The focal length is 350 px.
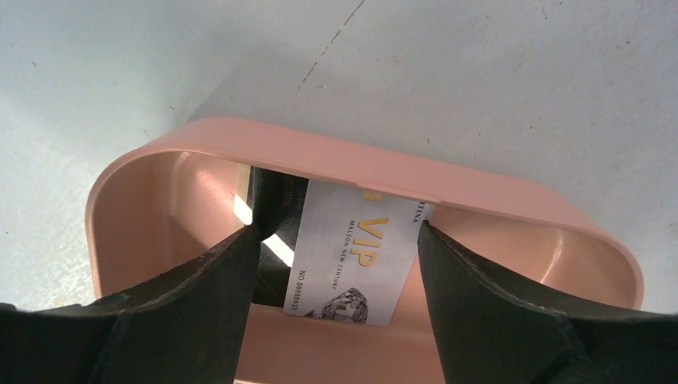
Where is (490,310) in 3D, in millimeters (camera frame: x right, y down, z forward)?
(33, 27, 77)

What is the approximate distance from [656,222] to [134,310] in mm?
197

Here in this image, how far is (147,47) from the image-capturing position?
0.125 metres

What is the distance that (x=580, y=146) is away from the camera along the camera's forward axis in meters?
0.137

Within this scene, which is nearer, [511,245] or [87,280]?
[511,245]

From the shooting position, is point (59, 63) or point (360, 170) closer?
point (360, 170)

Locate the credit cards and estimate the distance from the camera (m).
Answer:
(352,256), 0.159 m

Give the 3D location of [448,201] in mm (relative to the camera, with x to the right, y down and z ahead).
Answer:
(30, 3, 97)

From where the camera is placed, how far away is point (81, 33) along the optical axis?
0.124 meters

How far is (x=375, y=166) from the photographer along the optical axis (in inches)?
4.41

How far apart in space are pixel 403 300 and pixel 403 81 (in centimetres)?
10.3

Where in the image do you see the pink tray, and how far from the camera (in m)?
[384,172], 0.107 m

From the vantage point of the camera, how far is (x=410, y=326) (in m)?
0.175

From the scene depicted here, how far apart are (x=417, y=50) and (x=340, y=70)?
1.12 inches

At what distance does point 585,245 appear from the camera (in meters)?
0.140

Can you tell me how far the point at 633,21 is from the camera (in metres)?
0.117

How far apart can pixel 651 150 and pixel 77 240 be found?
256 mm

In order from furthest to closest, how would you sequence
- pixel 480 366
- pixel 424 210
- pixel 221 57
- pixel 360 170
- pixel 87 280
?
1. pixel 87 280
2. pixel 424 210
3. pixel 221 57
4. pixel 360 170
5. pixel 480 366

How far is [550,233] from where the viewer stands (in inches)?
5.93
